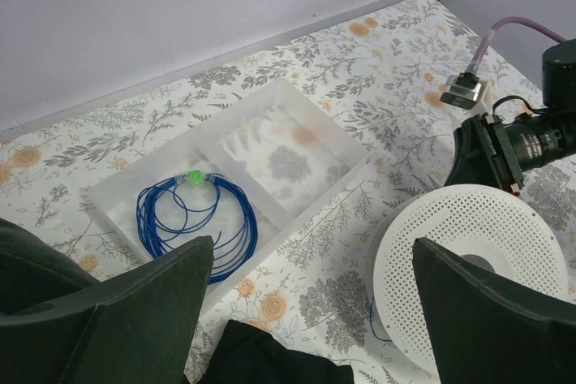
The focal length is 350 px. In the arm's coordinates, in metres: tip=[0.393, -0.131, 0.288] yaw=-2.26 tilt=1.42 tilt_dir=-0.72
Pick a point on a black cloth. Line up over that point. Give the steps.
Black cloth: pixel (252, 363)
Spot straight below the gripper: (267, 340)
Gap right in the image ≈ -0.013 m
Gap up in the image ≈ -0.021 m
Image right, in the arm's axes = (cos(yaw), sin(yaw)) = (cos(-2.26), sin(-2.26)) = (-0.636, -0.772)
Image up, in the arm's axes = (-sin(yaw), cos(yaw)) = (0.772, -0.636)
Move = gap right * image right + gap up * image up = -0.013 * (-0.636, -0.772) + (-0.021) * (0.772, -0.636) = (-0.008, 0.023) m
Goal = tip + move = (0.393, -0.131) + (-0.008, 0.023) = (0.385, -0.108) m
Distance to move = sqrt((-0.008)^2 + 0.023^2) = 0.024 m
Lined up already (within 0.02 m)? 0.024 >= 0.02, so no
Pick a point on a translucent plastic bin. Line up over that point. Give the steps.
Translucent plastic bin: pixel (269, 142)
Spot straight below the gripper: (267, 340)
Gap right in the image ≈ -0.016 m
Gap up in the image ≈ 0.269 m
Image right, in the arm's axes = (cos(yaw), sin(yaw)) = (cos(-2.26), sin(-2.26)) = (-0.636, -0.772)
Image up, in the arm's axes = (-sin(yaw), cos(yaw)) = (0.772, -0.636)
Move = gap right * image right + gap up * image up = -0.016 * (-0.636, -0.772) + 0.269 * (0.772, -0.636) = (0.218, -0.159) m
Goal = tip + move = (0.393, -0.131) + (0.218, -0.159) = (0.611, -0.290) m
Distance to move = sqrt(0.218^2 + (-0.159)^2) = 0.270 m
Lined up already (within 0.02 m)? 0.270 >= 0.02, so no
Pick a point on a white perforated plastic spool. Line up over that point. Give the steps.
White perforated plastic spool: pixel (470, 217)
Spot straight below the gripper: (267, 340)
Gap right in the image ≈ 0.193 m
Gap up in the image ≈ 0.110 m
Image right, in the arm's axes = (cos(yaw), sin(yaw)) = (cos(-2.26), sin(-2.26)) = (-0.636, -0.772)
Image up, in the arm's axes = (-sin(yaw), cos(yaw)) = (0.772, -0.636)
Move = gap right * image right + gap up * image up = 0.193 * (-0.636, -0.772) + 0.110 * (0.772, -0.636) = (-0.038, -0.219) m
Goal = tip + move = (0.393, -0.131) + (-0.038, -0.219) = (0.355, -0.350) m
Distance to move = sqrt((-0.038)^2 + (-0.219)^2) = 0.222 m
Lined up already (within 0.02 m)? 0.222 >= 0.02, so no
